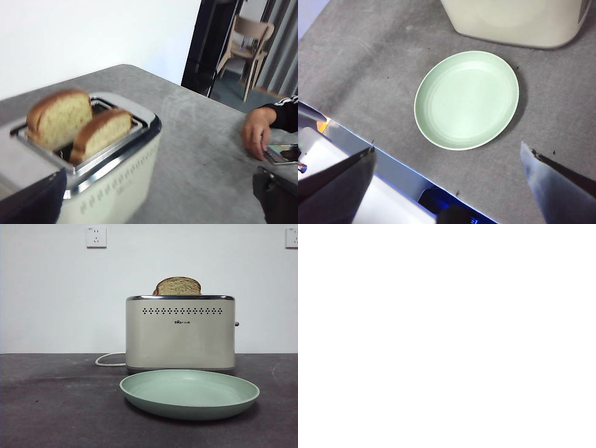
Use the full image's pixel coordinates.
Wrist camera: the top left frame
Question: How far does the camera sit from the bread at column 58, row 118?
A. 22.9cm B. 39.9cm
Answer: B

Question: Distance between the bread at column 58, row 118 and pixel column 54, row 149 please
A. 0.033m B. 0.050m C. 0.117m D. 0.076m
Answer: B

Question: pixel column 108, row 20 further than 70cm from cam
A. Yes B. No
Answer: A

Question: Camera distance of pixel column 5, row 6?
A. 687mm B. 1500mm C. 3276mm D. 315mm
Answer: A

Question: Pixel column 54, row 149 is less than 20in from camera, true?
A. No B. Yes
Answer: B

